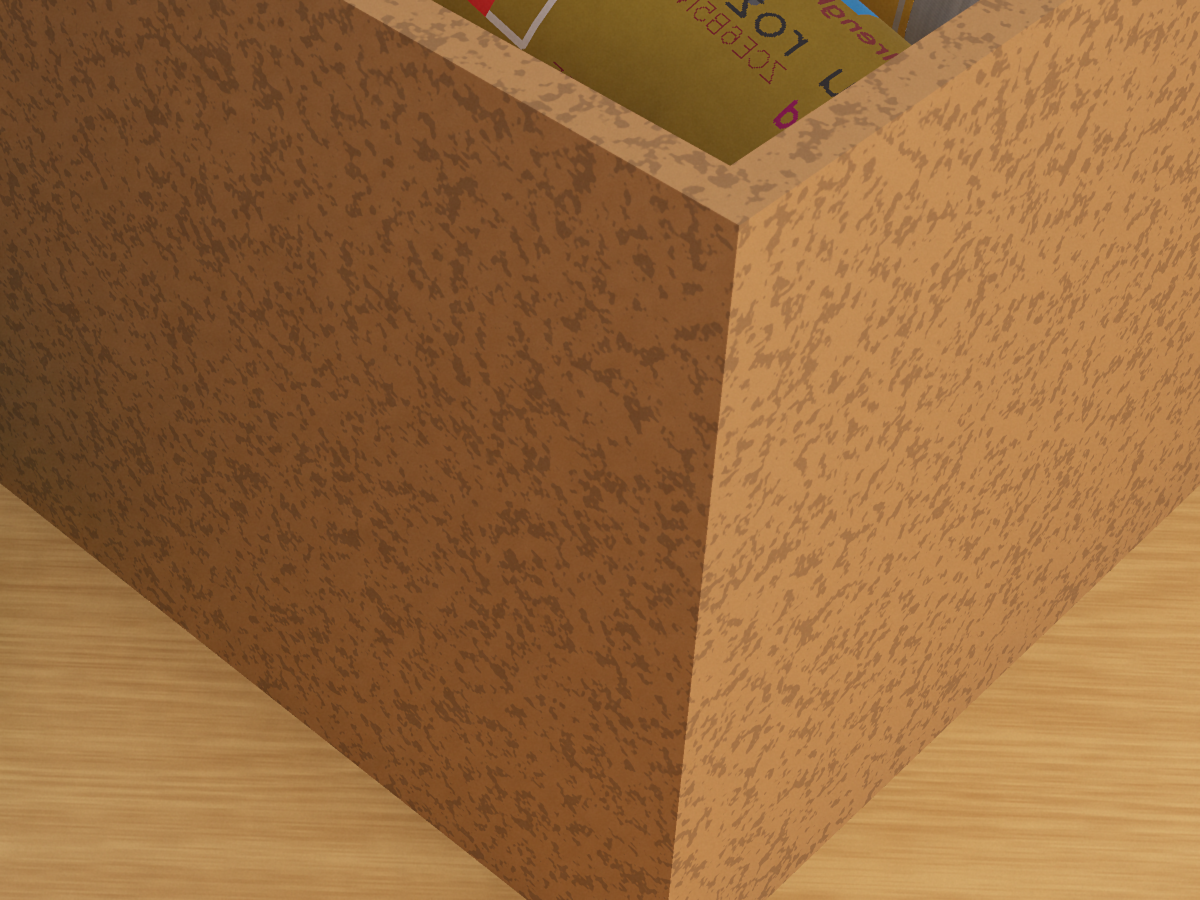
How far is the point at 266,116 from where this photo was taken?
1.114 ft

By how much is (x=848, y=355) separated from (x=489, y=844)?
0.133 metres

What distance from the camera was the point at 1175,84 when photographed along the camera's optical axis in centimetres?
36.7

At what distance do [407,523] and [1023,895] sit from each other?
13.6 cm

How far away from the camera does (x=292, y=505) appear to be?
0.396 meters

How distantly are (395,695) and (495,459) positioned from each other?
0.254 ft

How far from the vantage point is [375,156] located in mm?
325

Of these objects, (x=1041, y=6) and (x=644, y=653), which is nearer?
(x=1041, y=6)

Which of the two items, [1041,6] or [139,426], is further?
[139,426]

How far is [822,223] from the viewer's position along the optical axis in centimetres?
29.6

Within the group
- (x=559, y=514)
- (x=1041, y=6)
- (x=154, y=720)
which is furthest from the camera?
(x=154, y=720)

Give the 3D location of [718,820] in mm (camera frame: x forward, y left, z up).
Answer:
(375, -19, -61)

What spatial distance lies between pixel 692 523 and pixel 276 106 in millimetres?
88

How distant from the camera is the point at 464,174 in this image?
0.313 metres

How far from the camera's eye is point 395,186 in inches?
12.82

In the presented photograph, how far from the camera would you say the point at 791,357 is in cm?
30.9

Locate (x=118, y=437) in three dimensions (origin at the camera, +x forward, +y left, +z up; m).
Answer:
(0.430, 0.090, 0.002)

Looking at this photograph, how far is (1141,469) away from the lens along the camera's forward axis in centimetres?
45.8

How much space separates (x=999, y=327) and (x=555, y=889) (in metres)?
0.126

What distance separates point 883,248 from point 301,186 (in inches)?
3.51

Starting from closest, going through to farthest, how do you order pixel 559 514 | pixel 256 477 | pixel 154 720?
pixel 559 514 → pixel 256 477 → pixel 154 720

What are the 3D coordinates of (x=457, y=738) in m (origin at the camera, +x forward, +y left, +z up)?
(0.398, 0.025, -0.050)

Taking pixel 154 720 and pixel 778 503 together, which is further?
pixel 154 720
